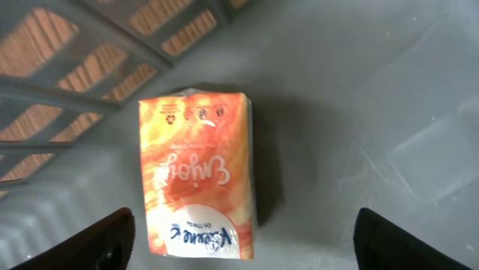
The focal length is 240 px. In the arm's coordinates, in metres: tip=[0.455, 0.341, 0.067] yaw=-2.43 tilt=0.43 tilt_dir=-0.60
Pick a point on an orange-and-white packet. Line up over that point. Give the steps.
Orange-and-white packet: at (195, 127)
Spot straight below the gripper: (241, 210)
Offset right in the picture ≈ -0.021 m
Offset up in the picture ≈ 0.037 m
Picture right, in the arm's axes = (cos(yaw), sin(yaw)) = (cos(-2.43), sin(-2.43)) = (-0.757, -0.653)
Picture up, in the arm's axes = (-sin(yaw), cos(yaw)) = (0.653, -0.757)
Move = offset right × picture right + offset up × picture up = -0.021 × (-0.757, -0.653) + 0.037 × (0.653, -0.757) = (0.040, -0.014) m
Goal = tip + move = (0.455, 0.341) + (0.040, -0.014) = (0.495, 0.327) m
Length of the move = √(0.040² + (-0.014)²) = 0.042 m
Lined up already (within 0.02 m)? 0.042 ≥ 0.02, so no
